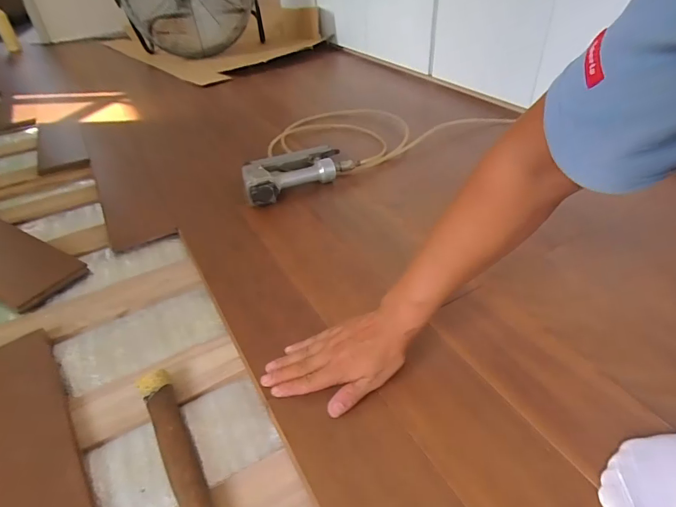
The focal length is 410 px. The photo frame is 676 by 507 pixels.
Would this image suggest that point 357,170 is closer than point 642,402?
No

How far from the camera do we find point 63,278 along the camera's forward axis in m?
0.687

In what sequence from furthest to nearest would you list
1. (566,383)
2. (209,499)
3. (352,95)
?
(352,95) → (566,383) → (209,499)

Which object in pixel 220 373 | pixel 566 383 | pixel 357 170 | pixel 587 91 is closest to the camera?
pixel 587 91

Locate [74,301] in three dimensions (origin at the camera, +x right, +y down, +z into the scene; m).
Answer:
(-0.422, 0.077, 0.651)

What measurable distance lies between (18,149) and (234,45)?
0.954m

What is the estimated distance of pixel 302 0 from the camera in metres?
1.624

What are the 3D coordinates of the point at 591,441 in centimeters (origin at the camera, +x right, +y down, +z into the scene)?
(26.8, 19.9, 43.0)

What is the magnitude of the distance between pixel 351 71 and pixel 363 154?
1.772ft

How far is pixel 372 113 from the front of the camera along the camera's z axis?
3.719 feet

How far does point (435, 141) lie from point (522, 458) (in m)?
0.729

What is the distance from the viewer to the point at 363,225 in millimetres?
770

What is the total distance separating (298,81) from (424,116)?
458 millimetres

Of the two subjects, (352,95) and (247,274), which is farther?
(352,95)

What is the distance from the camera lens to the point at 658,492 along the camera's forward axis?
1.199ft

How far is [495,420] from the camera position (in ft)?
1.526

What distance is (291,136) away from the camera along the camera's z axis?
1.070 metres

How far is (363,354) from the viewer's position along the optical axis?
47.5 cm

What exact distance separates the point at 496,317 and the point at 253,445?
1.210 feet

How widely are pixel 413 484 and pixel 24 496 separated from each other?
39.7 centimetres

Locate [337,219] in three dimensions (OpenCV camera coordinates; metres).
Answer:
(-0.001, -0.066, 0.779)

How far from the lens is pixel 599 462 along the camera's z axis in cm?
41.4

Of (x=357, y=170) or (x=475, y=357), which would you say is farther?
(x=357, y=170)
